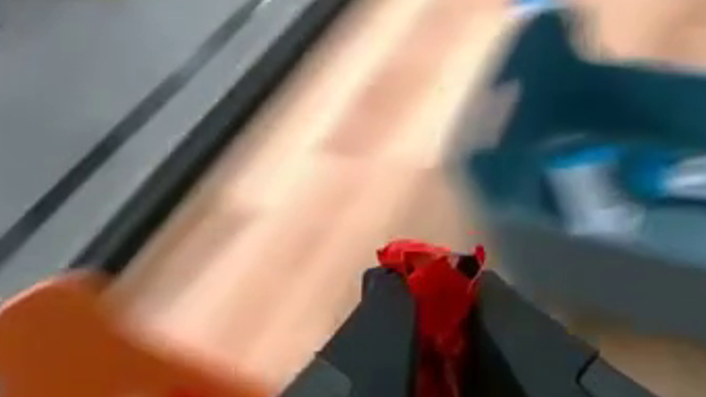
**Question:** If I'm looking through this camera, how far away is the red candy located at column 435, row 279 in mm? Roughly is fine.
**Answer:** ~99 mm

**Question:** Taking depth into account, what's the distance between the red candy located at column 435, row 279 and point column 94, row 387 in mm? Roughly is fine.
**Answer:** ~249 mm

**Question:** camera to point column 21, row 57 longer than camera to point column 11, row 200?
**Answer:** yes

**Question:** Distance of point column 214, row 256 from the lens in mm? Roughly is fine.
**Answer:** ~372 mm

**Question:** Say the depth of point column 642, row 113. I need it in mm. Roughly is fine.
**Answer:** ~352 mm

